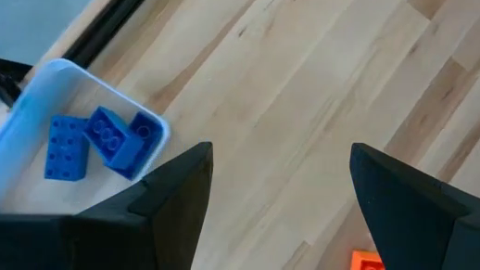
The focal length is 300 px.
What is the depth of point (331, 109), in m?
0.35
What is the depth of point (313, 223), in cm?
34.1
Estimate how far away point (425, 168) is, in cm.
35.2
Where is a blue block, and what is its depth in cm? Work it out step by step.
Location: (67, 157)
Edge pixels: (64, 179), (71, 117)
Size in pixels = sqrt((71 - 64)**2 + (179 - 117)**2) = 62 px
Actual size ~ 6.4 cm
Distance from the camera = focal length * actual size / size in pixels = 300 * 6.4 / 62 = 31.0 cm
